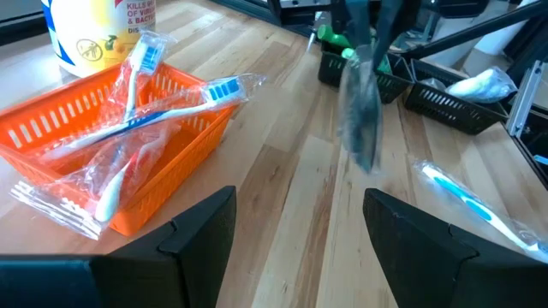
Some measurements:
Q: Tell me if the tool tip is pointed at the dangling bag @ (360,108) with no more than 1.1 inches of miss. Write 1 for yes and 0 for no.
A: 0
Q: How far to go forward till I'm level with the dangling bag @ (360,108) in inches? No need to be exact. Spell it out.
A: four inches
